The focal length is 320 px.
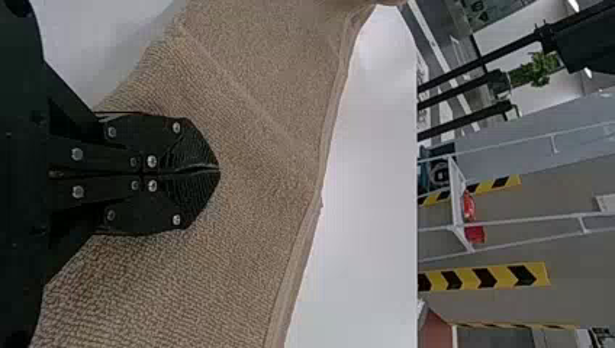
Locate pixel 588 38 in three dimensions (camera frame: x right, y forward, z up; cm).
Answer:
(135.0, 153.1, 65.7)

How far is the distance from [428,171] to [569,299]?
118.3cm

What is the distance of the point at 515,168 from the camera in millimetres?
2103

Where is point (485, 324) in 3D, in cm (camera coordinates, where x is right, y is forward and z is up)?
(125.2, 225.9, -109.7)

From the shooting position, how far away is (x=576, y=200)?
1.75 m

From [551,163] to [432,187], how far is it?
763 mm

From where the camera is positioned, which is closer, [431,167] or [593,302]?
[593,302]

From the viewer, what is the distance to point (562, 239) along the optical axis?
1.66 meters

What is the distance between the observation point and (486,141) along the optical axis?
240.1cm

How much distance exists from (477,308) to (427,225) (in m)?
0.62

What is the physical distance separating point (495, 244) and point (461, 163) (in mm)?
739

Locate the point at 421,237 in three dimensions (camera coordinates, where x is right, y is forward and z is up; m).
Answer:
(0.785, 2.262, -0.464)

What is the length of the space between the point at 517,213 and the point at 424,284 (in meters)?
0.73

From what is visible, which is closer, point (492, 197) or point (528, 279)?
point (528, 279)

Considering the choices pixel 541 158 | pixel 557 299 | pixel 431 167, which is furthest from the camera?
pixel 431 167

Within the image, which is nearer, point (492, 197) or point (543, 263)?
point (543, 263)

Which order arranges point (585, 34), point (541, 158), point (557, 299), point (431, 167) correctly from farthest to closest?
point (431, 167), point (541, 158), point (557, 299), point (585, 34)

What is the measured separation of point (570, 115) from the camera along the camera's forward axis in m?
2.09

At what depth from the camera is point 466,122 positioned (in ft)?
6.58

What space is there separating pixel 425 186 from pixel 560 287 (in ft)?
3.46

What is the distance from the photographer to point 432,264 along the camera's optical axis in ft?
6.82

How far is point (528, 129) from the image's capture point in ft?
7.28

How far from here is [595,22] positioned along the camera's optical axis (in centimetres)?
149.0
